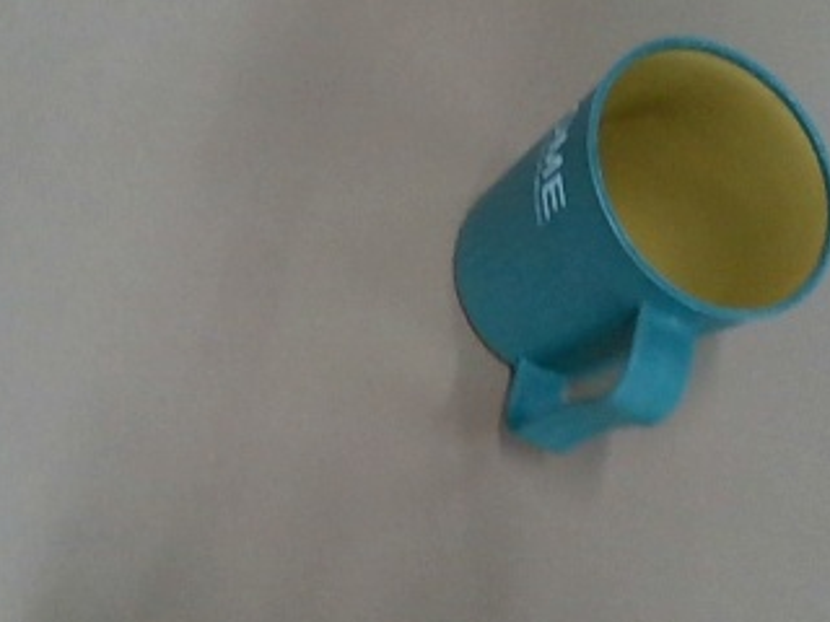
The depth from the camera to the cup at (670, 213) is 321 millimetres.
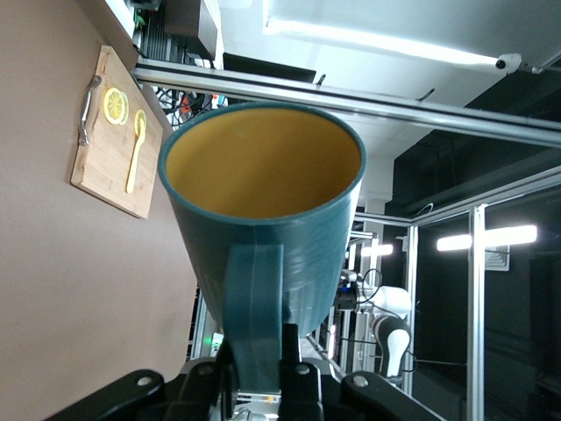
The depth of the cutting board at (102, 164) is 572 millimetres.
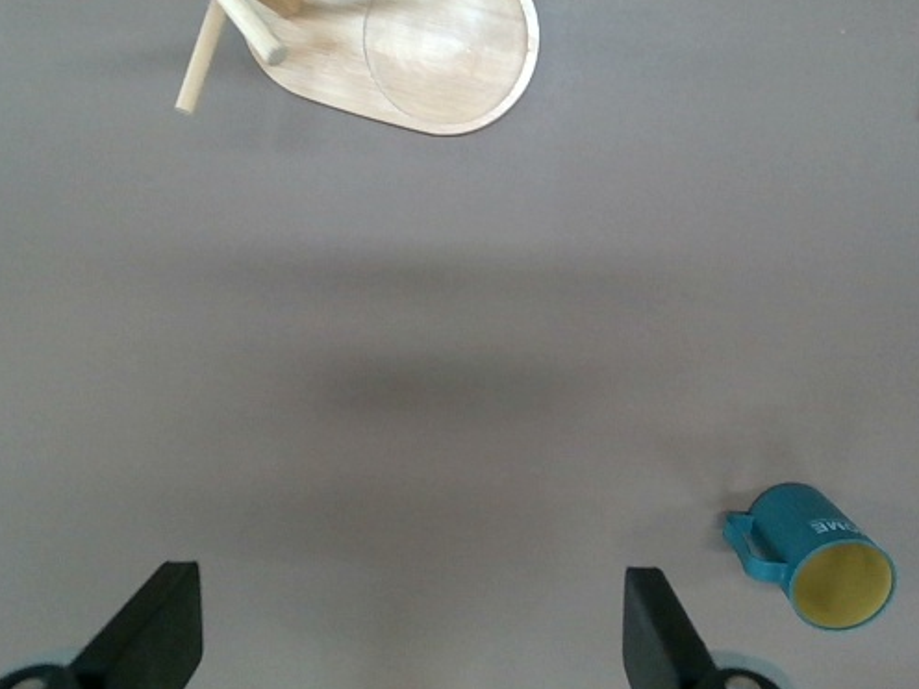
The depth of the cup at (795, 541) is 553 millimetres.
